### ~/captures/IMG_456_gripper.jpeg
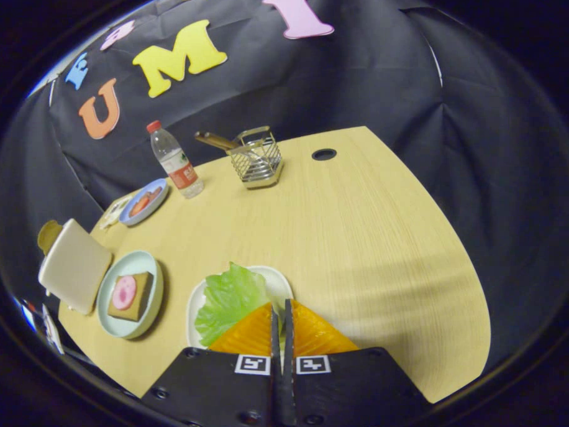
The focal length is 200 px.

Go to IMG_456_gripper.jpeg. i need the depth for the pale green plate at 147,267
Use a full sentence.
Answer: The range from the camera to the pale green plate at 147,267 is 12 inches.
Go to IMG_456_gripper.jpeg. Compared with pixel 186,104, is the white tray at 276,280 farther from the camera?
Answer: Nope
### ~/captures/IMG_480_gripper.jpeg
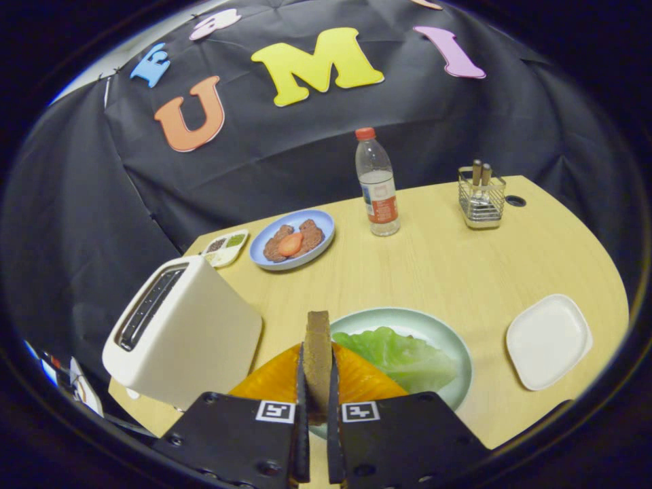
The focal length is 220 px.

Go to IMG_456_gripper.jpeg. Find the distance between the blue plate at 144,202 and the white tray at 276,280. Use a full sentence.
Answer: The segment joining the blue plate at 144,202 and the white tray at 276,280 has a length of 21 inches.
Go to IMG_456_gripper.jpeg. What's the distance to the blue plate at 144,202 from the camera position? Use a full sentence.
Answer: From the lens, the blue plate at 144,202 is about 20 inches away.
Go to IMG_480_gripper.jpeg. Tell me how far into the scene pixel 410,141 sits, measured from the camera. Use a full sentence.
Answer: Pixel 410,141 sits 23 inches from the camera.
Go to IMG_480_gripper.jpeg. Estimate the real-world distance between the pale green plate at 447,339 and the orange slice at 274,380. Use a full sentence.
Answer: The actual distance between the pale green plate at 447,339 and the orange slice at 274,380 is close to 8 inches.
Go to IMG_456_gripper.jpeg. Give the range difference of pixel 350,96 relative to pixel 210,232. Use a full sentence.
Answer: With pixel 210,232 set to zero depth, pixel 350,96 sits at 8 inches.
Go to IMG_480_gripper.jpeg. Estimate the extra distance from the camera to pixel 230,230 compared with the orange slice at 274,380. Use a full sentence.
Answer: From the camera, pixel 230,230 is more distant than the orange slice at 274,380 by 25 inches.
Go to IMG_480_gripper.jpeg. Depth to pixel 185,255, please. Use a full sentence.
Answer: Seen from the camera, pixel 185,255 lies at a depth of 26 inches.
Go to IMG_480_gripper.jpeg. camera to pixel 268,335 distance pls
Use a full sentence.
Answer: The distance between the camera and pixel 268,335 comes out to 12 inches.
